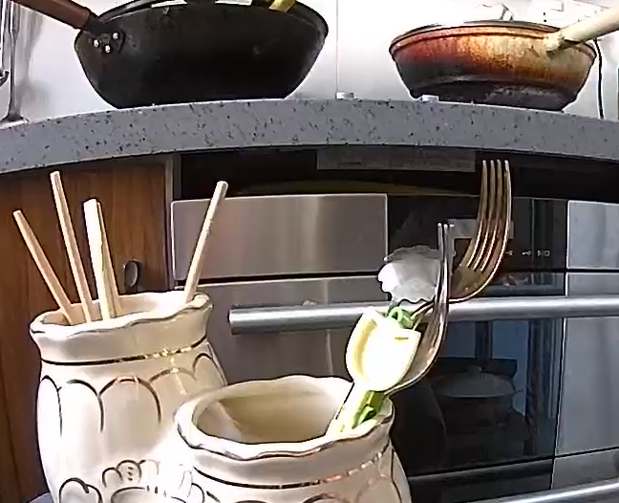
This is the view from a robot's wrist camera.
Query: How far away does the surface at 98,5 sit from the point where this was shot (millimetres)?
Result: 1058
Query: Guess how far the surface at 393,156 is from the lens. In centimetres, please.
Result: 66.3
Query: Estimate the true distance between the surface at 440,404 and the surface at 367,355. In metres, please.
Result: 0.403
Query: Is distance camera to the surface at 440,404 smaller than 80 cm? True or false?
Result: True
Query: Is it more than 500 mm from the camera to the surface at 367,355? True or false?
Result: False
